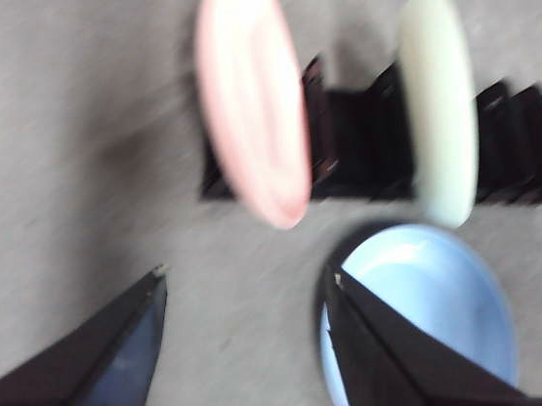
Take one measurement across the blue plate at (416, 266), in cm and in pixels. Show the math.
True size ≈ 16.7 cm
Edge pixels: (375, 234), (515, 343)
Size in the image = √((515 - 375)² + (343 - 234)²) = 177 px
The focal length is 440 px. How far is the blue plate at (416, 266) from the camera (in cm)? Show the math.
Depth = focal length · true size / size in the image = 440 · 16.7 / 177 = 41.5 cm
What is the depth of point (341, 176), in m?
0.434
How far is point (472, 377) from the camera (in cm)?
7.1
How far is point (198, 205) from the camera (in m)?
0.391
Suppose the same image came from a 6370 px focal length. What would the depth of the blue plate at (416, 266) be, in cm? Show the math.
Depth = focal length · true size / size in the image = 6370 · 16.7 / 177 = 601.0 cm
